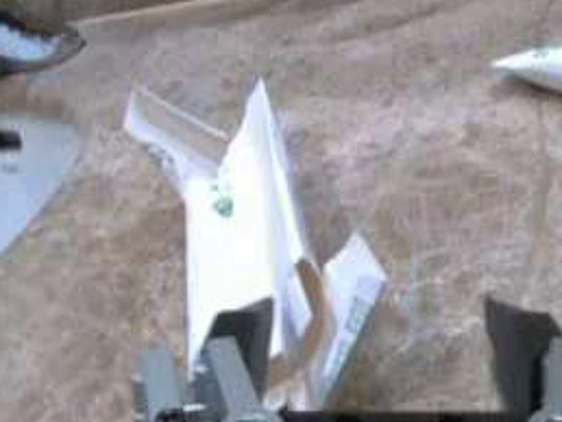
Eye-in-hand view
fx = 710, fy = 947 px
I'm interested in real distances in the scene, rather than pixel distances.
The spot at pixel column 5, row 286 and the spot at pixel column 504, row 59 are 26.7cm apart.
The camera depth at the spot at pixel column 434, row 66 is 38.8cm.
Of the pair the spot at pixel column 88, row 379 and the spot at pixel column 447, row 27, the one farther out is the spot at pixel column 447, row 27.
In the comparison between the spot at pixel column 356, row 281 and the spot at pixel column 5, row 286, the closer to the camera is the spot at pixel column 356, row 281.
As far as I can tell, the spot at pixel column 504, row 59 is 36.7cm from the camera.
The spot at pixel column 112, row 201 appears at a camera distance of 39.8cm.
